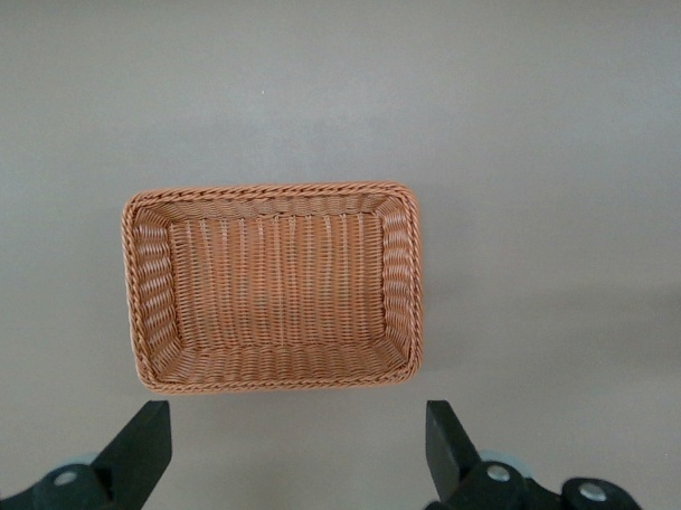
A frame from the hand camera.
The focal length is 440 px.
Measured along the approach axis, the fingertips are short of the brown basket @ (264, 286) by 40.0 cm.
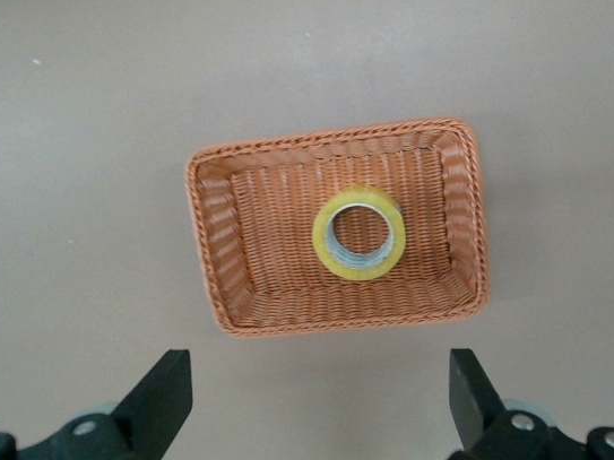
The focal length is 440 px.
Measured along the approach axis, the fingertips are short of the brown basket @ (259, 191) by 41.7 cm.
